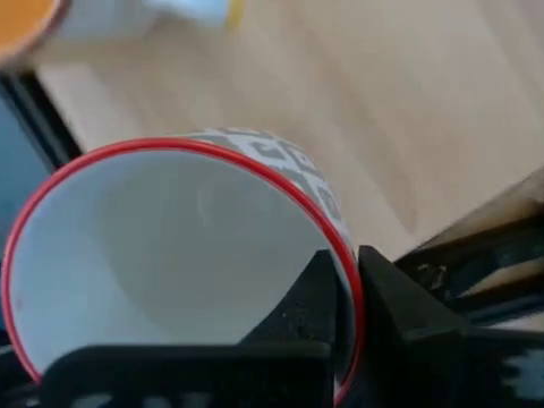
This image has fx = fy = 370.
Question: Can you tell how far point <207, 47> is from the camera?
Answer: 0.220 metres

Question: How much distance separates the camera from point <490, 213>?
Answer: 0.244 metres

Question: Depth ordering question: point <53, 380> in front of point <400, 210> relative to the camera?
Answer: yep

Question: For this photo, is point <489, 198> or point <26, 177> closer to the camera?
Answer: point <489, 198>

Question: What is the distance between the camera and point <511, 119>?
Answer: 0.186 metres

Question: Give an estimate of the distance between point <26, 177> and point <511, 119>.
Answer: 0.318 metres

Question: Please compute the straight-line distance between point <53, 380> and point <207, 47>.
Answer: 0.212 metres

